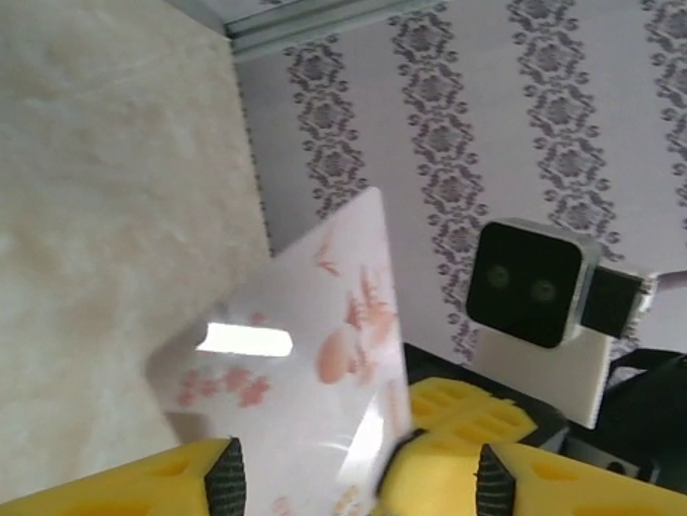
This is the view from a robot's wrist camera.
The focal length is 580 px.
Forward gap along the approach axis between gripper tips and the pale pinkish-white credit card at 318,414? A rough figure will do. It's 3 centimetres.
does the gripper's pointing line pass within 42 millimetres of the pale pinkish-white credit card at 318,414 Yep
